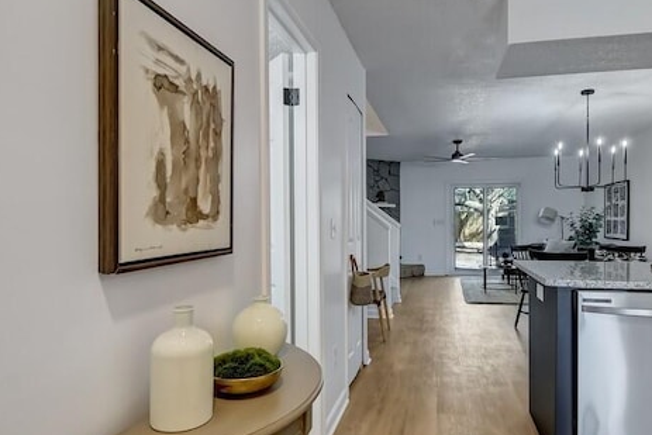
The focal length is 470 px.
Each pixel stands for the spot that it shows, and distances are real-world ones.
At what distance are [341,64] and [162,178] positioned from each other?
224 centimetres

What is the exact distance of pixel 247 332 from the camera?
1.34m

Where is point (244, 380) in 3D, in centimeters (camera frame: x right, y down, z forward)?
(-19, 39, 113)

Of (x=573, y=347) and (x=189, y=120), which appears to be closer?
(x=189, y=120)

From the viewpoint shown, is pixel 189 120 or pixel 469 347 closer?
pixel 189 120

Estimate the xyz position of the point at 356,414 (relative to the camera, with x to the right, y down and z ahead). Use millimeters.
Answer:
(203, 1252, 2964)

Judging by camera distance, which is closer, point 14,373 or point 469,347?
point 14,373

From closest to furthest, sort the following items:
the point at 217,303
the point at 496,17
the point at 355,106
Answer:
the point at 217,303, the point at 496,17, the point at 355,106

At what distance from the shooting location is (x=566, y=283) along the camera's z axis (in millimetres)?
2194

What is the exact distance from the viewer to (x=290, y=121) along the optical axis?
2499 mm

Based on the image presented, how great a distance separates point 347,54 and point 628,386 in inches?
102

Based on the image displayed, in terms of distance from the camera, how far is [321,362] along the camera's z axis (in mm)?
2498

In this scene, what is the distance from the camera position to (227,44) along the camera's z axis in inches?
59.6

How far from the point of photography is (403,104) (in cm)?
518

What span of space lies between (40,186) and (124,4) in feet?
1.39

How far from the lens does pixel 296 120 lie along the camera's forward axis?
2483mm

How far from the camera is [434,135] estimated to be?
706cm

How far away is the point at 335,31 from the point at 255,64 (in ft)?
4.43

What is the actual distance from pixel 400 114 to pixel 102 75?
501cm

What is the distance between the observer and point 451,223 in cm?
1020

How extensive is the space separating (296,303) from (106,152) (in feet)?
5.57

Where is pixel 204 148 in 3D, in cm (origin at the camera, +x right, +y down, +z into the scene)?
(-33, -19, 130)

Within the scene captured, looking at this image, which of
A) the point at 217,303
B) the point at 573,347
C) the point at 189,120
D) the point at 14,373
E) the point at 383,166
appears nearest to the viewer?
the point at 14,373
